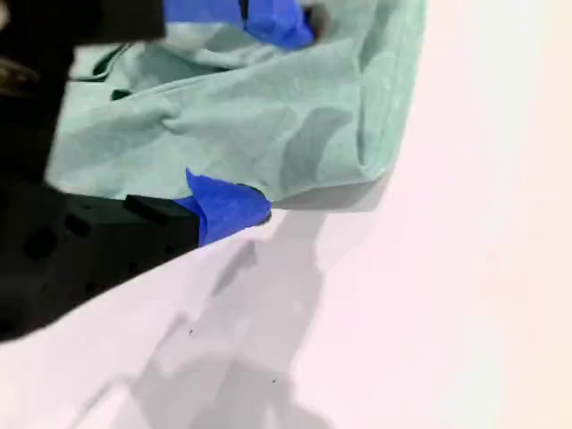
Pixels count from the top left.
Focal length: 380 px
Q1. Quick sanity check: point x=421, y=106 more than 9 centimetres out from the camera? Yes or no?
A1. Yes.

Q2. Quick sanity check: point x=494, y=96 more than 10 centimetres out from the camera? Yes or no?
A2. Yes.

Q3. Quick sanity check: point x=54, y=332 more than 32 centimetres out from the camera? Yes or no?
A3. No.

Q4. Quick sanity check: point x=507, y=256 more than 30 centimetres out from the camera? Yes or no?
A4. No.

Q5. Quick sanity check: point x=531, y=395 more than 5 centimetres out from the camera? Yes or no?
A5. Yes.

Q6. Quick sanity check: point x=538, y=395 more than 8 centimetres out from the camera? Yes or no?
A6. Yes.

